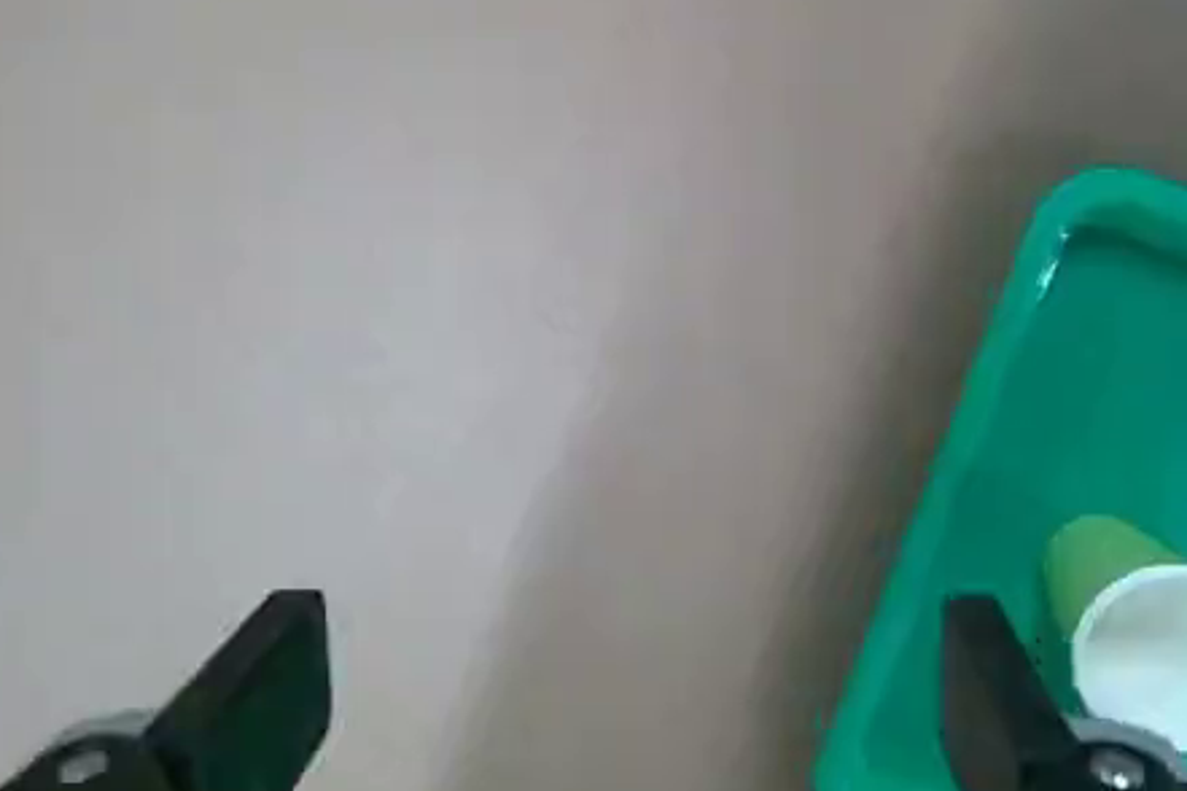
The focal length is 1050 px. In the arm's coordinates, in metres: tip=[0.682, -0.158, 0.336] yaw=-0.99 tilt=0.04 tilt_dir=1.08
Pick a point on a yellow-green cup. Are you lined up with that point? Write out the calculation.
Yellow-green cup: pixel (1156, 644)
Where the gripper would land: (705, 315)
Error right in the image ≈ 0.176 m
Error up in the image ≈ -0.114 m
Image right, in the arm's axes = (cos(yaw), sin(yaw)) = (cos(-0.99), sin(-0.99)) = (0.549, -0.836)
Image up, in the arm's axes = (-sin(yaw), cos(yaw)) = (0.836, 0.549)
Move = error right × image right + error up × image up = 0.176 × (0.549, -0.836) + (-0.114) × (0.836, 0.549) = (0.001, -0.210) m
Goal = tip + move = (0.682, -0.158) + (0.001, -0.210) = (0.683, -0.368) m
Length of the move = √(0.001² + (-0.210)²) = 0.210 m
Lined up (within 0.02 m)? 0.210 ≥ 0.02, so no
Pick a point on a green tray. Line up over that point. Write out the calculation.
Green tray: pixel (1016, 421)
Where the gripper would land: (705, 315)
Error right in the image ≈ 0.145 m
Error up in the image ≈ -0.049 m
Image right, in the arm's axes = (cos(yaw), sin(yaw)) = (cos(-0.99), sin(-0.99)) = (0.549, -0.836)
Image up, in the arm's axes = (-sin(yaw), cos(yaw)) = (0.836, 0.549)
Move = error right × image right + error up × image up = 0.145 × (0.549, -0.836) + (-0.049) × (0.836, 0.549) = (0.039, -0.148) m
Goal = tip + move = (0.682, -0.158) + (0.039, -0.148) = (0.721, -0.306) m
Length of the move = √(0.039² + (-0.148)²) = 0.153 m
Lined up to begin with (within 0.02 m)? 0.153 ≥ 0.02, so no
